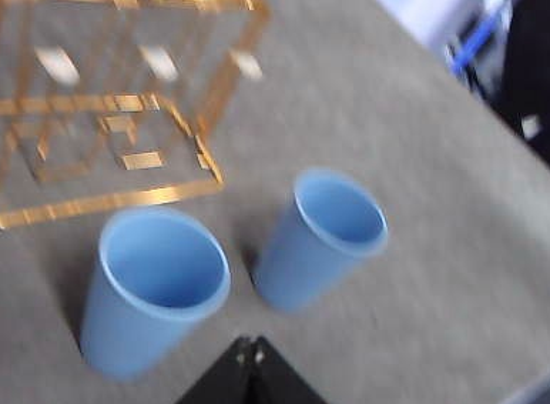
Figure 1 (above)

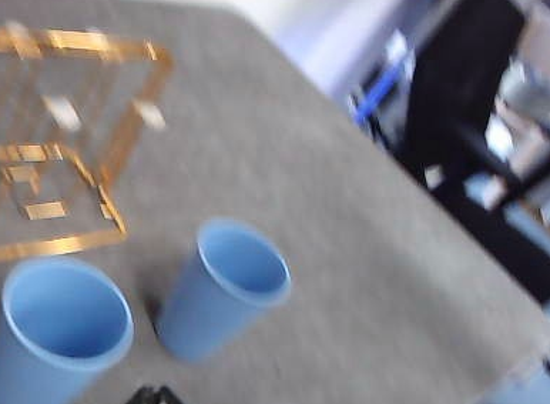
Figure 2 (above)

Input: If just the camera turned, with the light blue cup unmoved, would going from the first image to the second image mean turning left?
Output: No.
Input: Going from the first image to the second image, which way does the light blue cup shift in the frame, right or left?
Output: Left.
